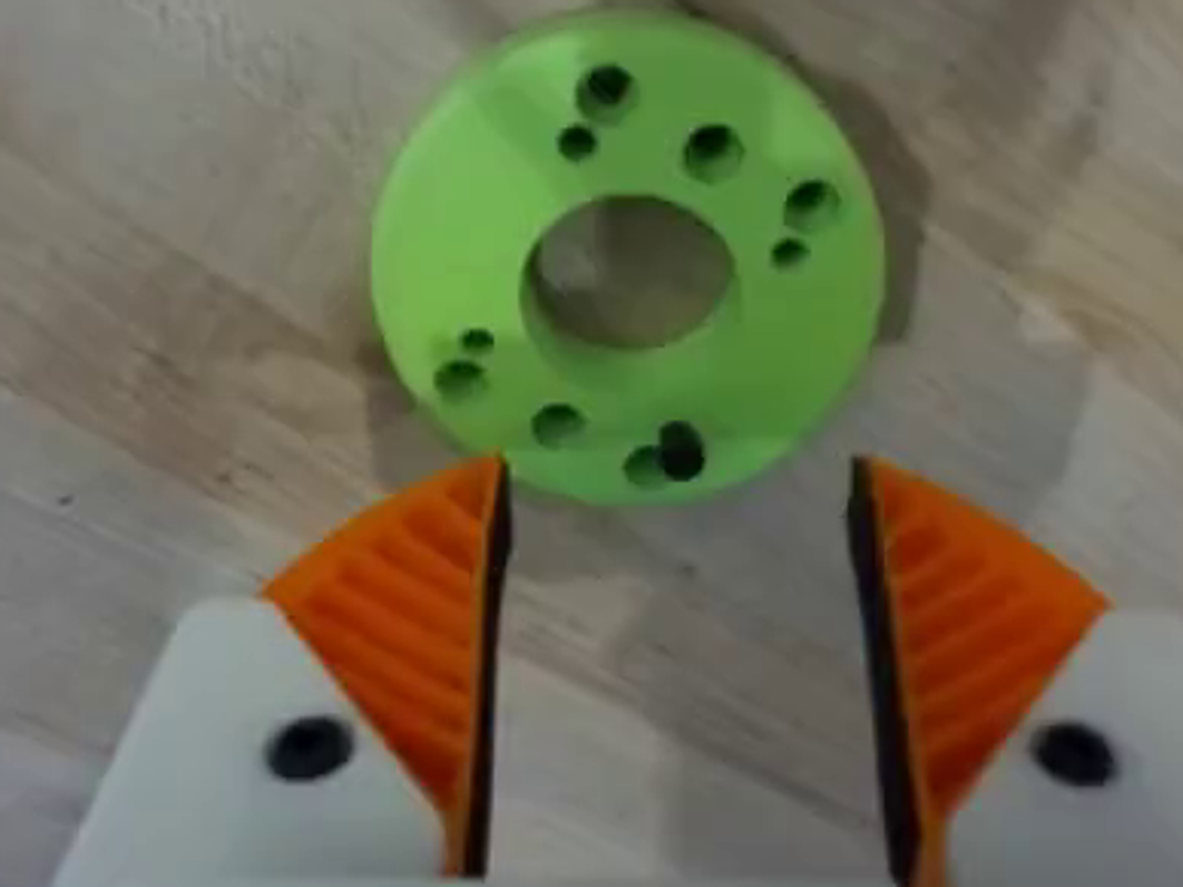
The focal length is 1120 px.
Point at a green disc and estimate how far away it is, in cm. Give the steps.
Location: (626, 102)
Endpoints: (452, 84), (803, 435)
Apparent size = √((803 − 452)² + (435 − 84)²) = 496 px
Actual size ≈ 8.7 cm
Depth = focal length × actual size ÷ apparent size = 1120 × 8.7 ÷ 496 = 19.6 cm
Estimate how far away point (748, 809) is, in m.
0.296
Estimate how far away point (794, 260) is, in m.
0.192
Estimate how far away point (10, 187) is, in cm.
19.6
